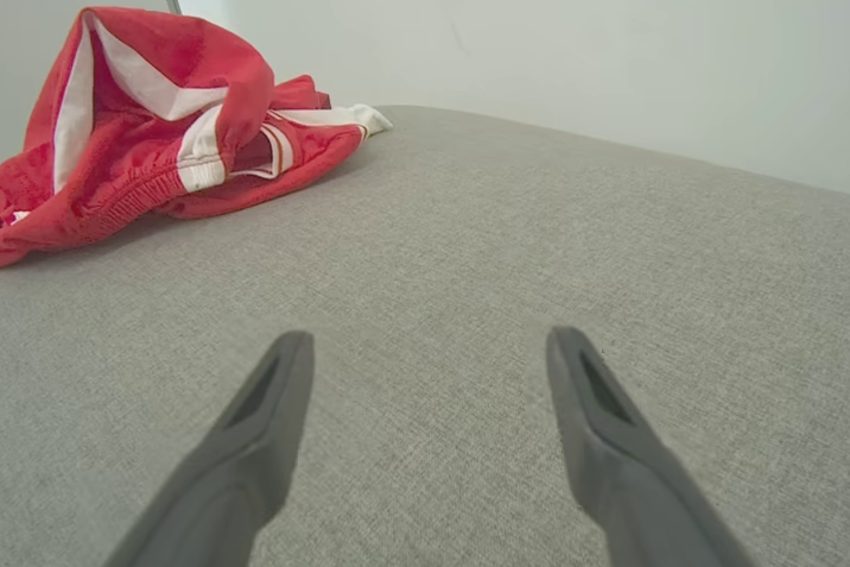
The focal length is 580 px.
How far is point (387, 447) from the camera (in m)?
0.20
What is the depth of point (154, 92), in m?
0.36
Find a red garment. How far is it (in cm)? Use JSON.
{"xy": [172, 133], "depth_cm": 37.7}
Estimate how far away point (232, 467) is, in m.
0.08
